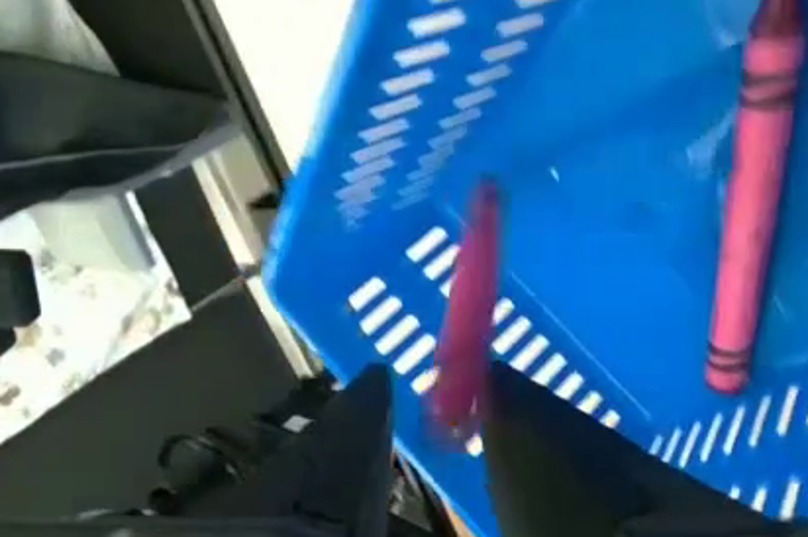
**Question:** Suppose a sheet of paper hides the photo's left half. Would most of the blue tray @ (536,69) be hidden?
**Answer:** no

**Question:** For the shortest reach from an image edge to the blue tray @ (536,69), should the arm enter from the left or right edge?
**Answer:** right

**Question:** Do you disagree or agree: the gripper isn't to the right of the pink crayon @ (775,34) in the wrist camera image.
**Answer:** agree

